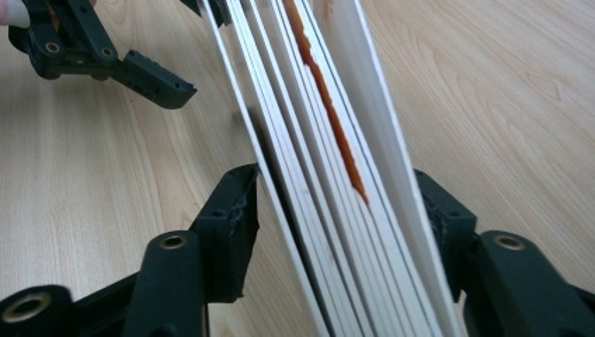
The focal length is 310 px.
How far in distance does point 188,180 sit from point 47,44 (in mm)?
101

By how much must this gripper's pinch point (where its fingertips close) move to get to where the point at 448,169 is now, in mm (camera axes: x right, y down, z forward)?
(93, -6, 91)

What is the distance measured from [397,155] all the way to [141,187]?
0.590ft

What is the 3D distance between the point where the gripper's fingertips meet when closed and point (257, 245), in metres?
0.085

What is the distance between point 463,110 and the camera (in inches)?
8.96

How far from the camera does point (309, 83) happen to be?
8.5cm

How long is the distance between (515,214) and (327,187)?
16.9 centimetres

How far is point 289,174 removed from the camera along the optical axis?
81mm

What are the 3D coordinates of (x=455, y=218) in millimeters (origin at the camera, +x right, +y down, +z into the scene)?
(39, 12, 74)

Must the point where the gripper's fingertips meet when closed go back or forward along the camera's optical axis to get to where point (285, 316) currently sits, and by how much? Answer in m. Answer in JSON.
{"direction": "forward", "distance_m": 0.048}

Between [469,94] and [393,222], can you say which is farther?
[469,94]

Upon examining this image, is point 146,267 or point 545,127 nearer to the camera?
point 146,267

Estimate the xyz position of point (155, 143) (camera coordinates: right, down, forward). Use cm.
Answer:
(-10.2, -1.8, 21.8)

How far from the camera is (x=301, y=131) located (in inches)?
3.36

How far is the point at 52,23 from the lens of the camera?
147mm

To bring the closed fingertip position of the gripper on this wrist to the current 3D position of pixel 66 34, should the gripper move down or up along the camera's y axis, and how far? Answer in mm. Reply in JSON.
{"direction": "up", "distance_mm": 72}

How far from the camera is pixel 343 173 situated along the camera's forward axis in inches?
3.03

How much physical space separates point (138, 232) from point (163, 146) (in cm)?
6.3

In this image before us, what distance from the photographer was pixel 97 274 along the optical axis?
173 millimetres

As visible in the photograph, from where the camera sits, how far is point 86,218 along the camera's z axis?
191mm

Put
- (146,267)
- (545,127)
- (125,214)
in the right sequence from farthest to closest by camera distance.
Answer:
1. (545,127)
2. (125,214)
3. (146,267)

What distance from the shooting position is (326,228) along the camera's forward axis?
0.076 meters

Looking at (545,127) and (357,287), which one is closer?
(357,287)

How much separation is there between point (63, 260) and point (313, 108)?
184mm

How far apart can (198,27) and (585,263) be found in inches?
13.19

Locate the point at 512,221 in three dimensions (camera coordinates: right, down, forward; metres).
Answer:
(0.132, 0.032, 0.184)

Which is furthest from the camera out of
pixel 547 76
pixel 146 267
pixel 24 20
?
pixel 547 76
